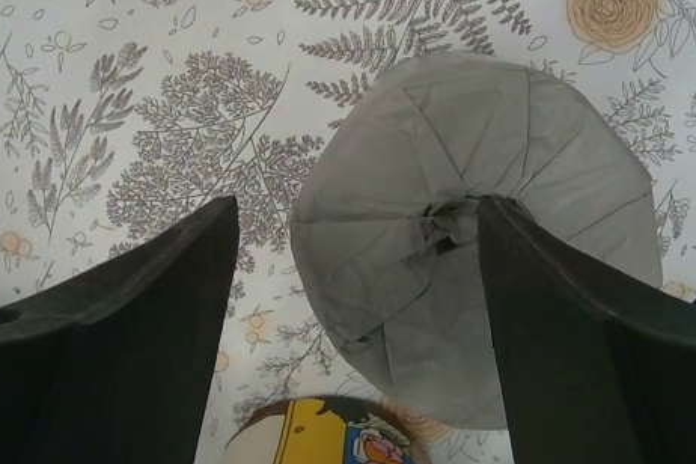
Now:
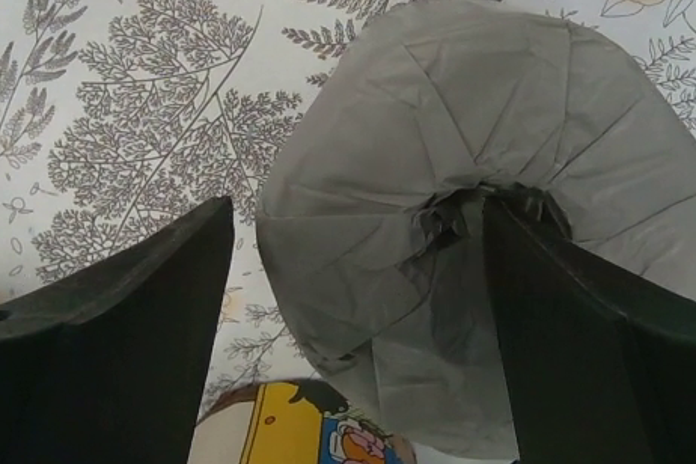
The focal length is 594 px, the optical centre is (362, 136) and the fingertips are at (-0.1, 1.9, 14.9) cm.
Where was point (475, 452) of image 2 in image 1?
[473, 422]
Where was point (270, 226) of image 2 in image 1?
[299, 233]
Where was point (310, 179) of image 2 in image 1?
[331, 194]
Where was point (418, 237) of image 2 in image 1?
[418, 239]
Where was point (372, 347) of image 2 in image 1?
[384, 330]
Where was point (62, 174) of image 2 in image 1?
[118, 210]
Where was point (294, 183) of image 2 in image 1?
[319, 198]
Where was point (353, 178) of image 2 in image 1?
[364, 192]
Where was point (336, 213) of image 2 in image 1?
[352, 220]
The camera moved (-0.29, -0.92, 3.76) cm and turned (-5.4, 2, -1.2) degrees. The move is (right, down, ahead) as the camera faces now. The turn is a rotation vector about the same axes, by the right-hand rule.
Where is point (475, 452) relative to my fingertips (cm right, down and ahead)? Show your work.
In image 1: (473, 422)
Lens distortion: small
Without the rotation = (473, 422) rotated by (5.4, -2, 1.2) degrees = (443, 356)
Shift in y = 356 − 452 = -96 px
Pixels from centre = 356 − 136 = 220 px
Depth = (focal length × move down − pixels from centre × move ahead) / shift = (594 × (-0.92) − 220 × 3.76) / (-96) = (-546.48 − 827.2) / (-96) = -1373.68 / (-96) = 14.3 cm
Right of the camera = (x − centre x) × depth / focal length = (475 − 362) × 14.3 / 594 = 2.7 cm
Down from the camera = (y − centre y) × depth / focal length = (452 − 136) × 14.3 / 594 = 7.6 cm
Offset = (right, down, depth) − fingertips = (2.7, 7.6, 14.3) − (-0.1, 1.9, 14.9) = (2.8, 5.7, -0.6) cm
If I closed now, would that point be between the fingertips? no
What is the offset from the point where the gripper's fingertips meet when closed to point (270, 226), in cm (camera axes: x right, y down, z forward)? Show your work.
In image 1: (299, 233)
Lens distortion: small
Without the rotation = (299, 233) rotated by (5.4, -2, 1.2) degrees = (277, 175)
Shift in y = 175 − 226 = -51 px
Pixels from centre = 175 − 136 = 39 px
Depth = (focal length × move down − pixels from centre × move ahead) / shift = (594 × (-0.92) − 39 × 3.76) / (-51) = (-546.48 − 146.64) / (-51) = -693.12 / (-51) = 13.6 cm
Right of the camera = (x − centre x) × depth / focal length = (270 − 362) × 13.6 / 594 = -2.1 cm
Down from the camera = (y − centre y) × depth / focal length = (226 − 136) × 13.6 / 594 = 2.1 cm
Offset = (right, down, depth) − fingertips = (-2.1, 2.1, 13.6) − (-0.1, 1.9, 14.9) = (-2.0, 0.2, -1.3) cm
If I closed now, would that point be between the fingertips? yes
